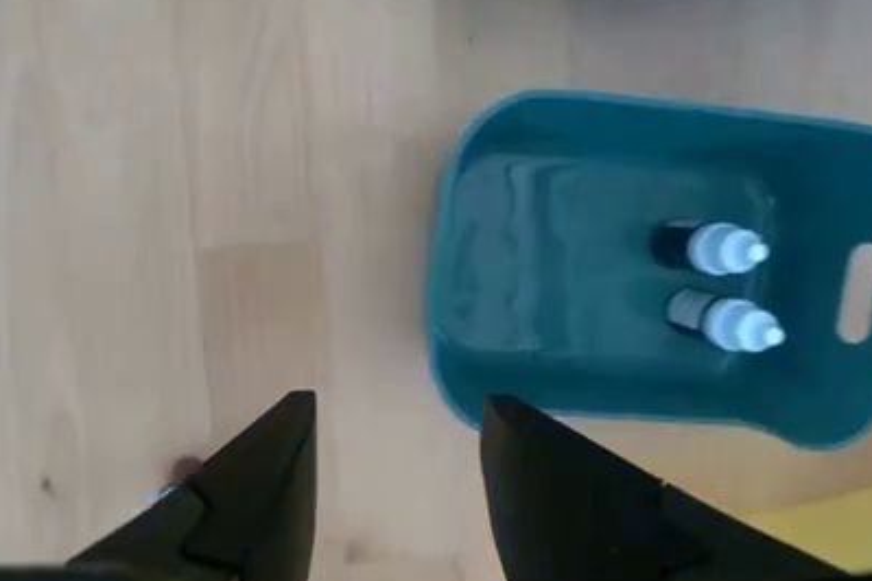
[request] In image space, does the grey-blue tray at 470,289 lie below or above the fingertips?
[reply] above
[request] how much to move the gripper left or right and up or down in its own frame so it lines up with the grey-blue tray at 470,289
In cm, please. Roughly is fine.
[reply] right: 4 cm; down: 3 cm
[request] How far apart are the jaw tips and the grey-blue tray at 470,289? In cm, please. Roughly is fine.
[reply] 17 cm
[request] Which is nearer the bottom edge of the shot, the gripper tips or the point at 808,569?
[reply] the point at 808,569
